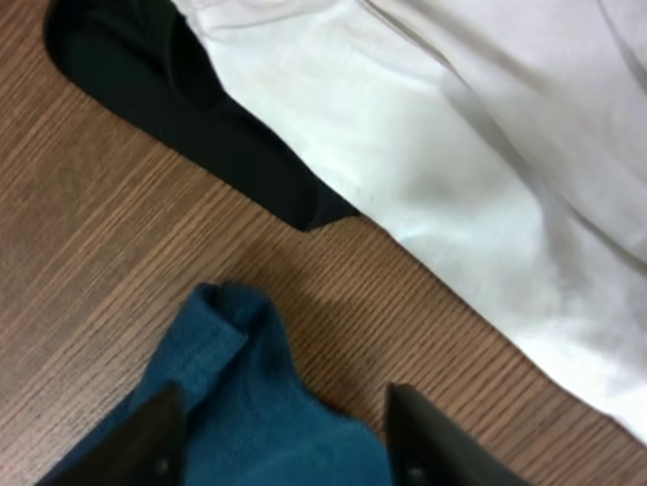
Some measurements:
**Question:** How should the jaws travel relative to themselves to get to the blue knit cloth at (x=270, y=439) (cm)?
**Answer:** left by 0.9; down by 5.5; forward by 3.9

